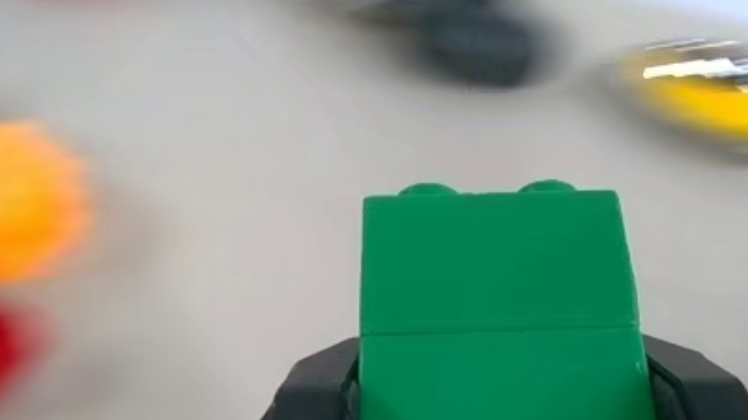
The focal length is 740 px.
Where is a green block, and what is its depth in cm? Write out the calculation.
Location: (500, 398)
Endpoints: (358, 375), (647, 367)
Apparent size = √((647 - 358)² + (375 - 367)²) = 289 px
True size ≈ 3.3 cm
Depth = focal length × true size / apparent size = 740 × 3.3 / 289 = 8.4 cm
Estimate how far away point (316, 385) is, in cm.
8.1
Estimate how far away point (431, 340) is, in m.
0.085
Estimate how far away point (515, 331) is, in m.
0.086
